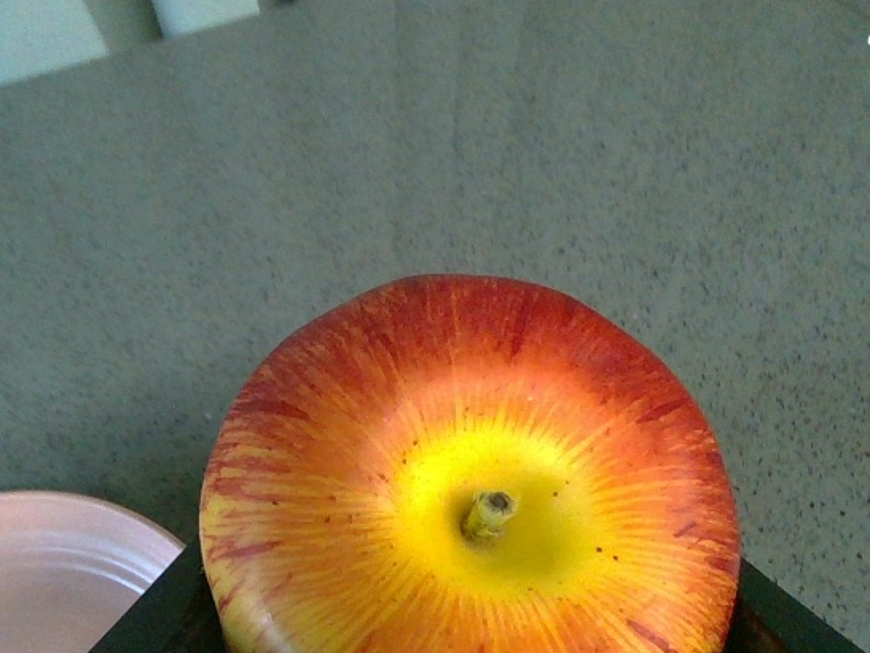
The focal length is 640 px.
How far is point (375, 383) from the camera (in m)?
0.07
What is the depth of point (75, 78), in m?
0.42
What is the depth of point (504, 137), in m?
0.37
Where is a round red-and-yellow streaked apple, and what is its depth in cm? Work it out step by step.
Position in the image: (470, 524)
Edges: (199, 517), (735, 517)
Size in the image = 735 - 199 = 536 px
Actual size ~ 6.2 cm
Distance = focal length * actual size / size in the image = 640 * 6.2 / 536 = 7.4 cm
